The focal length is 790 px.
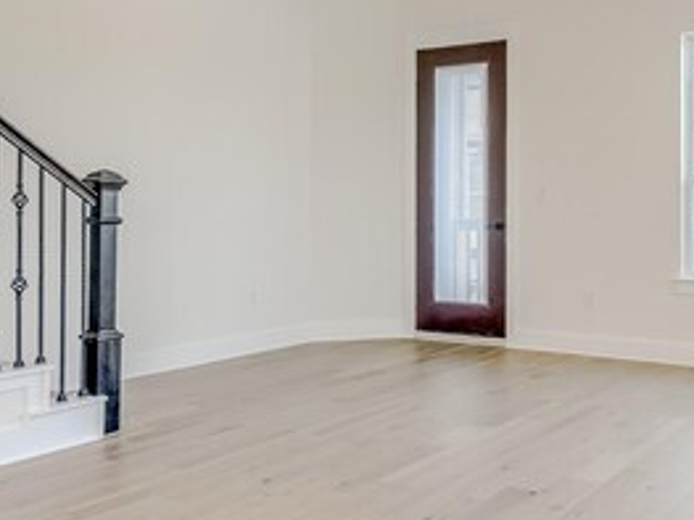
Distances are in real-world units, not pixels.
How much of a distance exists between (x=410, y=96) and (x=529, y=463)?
3839mm

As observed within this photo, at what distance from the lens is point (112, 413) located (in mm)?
4077

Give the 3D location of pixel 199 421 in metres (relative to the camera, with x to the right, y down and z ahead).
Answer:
(-0.67, 0.78, 4.21)

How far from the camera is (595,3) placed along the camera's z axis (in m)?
5.30

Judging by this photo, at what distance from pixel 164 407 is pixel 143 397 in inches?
12.7

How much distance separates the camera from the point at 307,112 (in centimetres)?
632

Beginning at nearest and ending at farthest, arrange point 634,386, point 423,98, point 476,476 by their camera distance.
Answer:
point 476,476 < point 634,386 < point 423,98

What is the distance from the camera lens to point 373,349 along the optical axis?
19.7 ft

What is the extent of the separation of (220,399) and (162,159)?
1.73m

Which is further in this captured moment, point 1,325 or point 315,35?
point 315,35

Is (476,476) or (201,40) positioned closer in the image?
(476,476)

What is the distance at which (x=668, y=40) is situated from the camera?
4938 millimetres

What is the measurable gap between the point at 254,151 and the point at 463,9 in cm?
192

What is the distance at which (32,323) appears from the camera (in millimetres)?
4996

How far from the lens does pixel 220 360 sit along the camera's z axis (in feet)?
19.0

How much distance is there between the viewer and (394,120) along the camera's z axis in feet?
21.1

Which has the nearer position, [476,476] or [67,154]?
[476,476]

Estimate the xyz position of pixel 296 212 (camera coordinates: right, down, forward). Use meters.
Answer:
(-0.33, -0.37, 6.31)

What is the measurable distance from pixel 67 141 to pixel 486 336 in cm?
309

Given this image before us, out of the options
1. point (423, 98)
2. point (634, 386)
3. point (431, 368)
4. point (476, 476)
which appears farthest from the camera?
point (423, 98)

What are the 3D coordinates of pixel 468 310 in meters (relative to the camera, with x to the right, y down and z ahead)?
(0.97, 0.39, 6.15)

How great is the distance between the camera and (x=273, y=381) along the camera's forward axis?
5.03 metres

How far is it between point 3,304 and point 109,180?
1.21m
